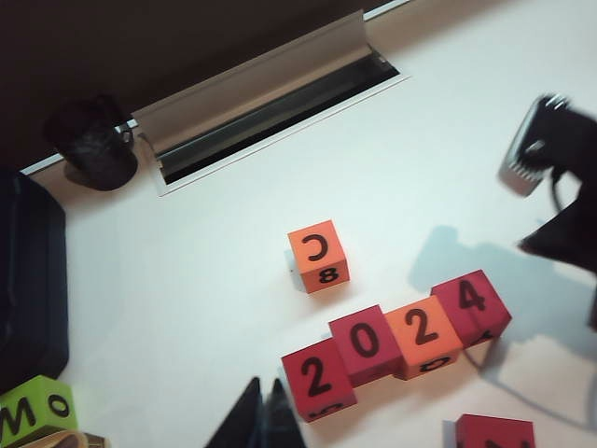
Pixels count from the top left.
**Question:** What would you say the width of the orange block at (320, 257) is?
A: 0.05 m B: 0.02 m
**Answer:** A

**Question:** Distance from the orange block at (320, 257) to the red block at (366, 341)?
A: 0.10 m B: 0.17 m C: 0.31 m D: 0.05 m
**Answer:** A

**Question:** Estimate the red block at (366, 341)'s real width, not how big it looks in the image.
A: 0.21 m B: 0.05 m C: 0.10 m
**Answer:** B

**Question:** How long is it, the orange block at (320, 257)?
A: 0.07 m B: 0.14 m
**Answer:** A

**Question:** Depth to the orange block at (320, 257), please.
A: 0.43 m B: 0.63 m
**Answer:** A

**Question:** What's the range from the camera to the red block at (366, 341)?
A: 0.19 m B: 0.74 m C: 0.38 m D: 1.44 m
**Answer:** C

